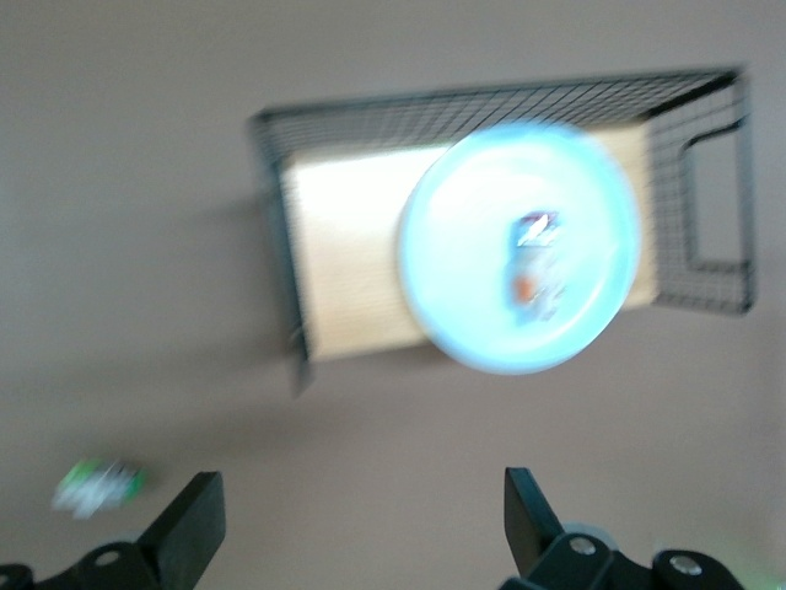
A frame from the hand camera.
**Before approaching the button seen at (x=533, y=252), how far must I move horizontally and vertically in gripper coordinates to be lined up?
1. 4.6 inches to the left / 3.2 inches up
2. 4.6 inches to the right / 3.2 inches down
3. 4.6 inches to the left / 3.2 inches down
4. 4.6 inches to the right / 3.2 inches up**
4

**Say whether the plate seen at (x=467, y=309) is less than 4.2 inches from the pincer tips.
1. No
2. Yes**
1

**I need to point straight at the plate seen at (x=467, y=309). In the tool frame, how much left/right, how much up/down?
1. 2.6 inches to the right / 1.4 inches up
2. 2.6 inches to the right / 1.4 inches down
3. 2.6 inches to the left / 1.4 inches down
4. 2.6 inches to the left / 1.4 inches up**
1

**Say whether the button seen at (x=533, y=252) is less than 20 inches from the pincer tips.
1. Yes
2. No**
1

